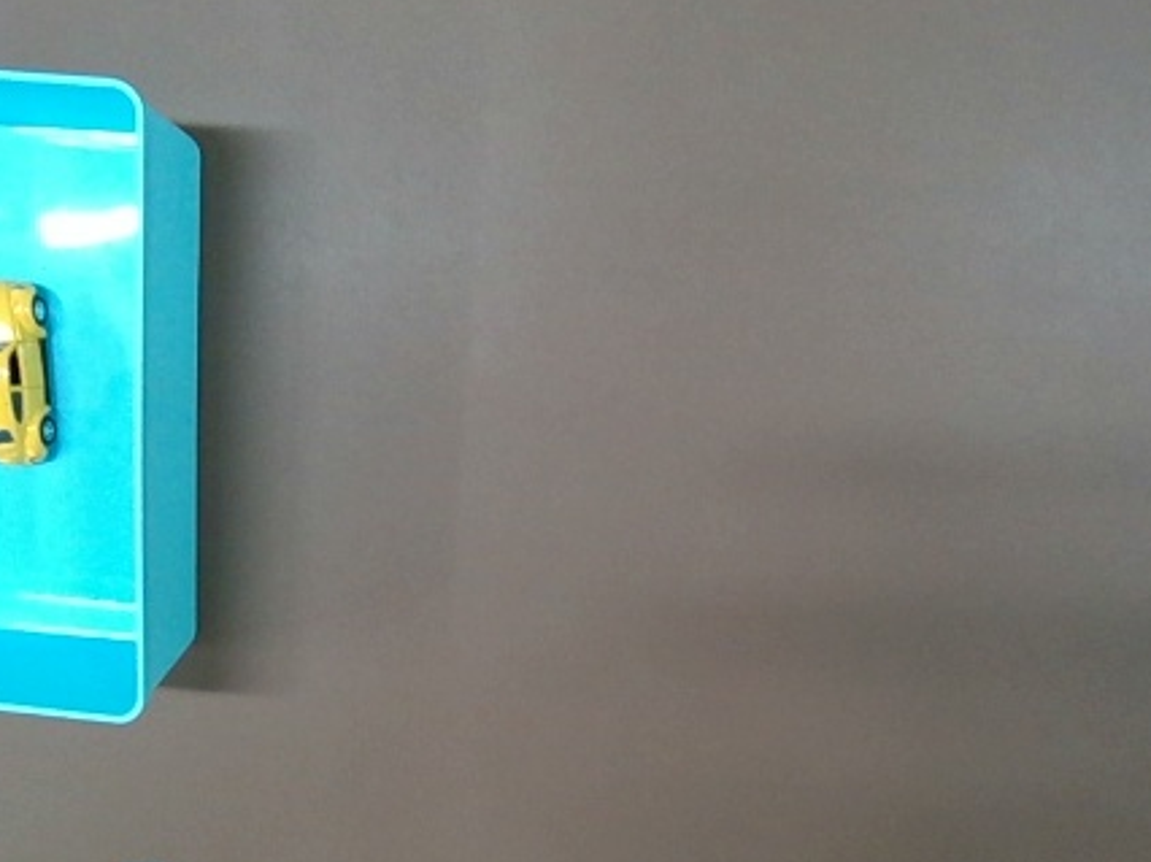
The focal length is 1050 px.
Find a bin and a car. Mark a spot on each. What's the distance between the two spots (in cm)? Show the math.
Bin: at (171, 398), depth ~ 56.9 cm
Car: at (4, 374), depth ~ 58.2 cm
Gap in the image plane ~ 10.0 cm
Depth gap = 58.2 - 56.9 = 1.3 cm
Distance = sqrt(gap in the image plane**2 + depth gap**2) = sqrt(10.0**2 + 1.3**2) = 10.1 cm
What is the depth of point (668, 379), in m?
0.604
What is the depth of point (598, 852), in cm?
66.9
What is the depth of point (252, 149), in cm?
58.6
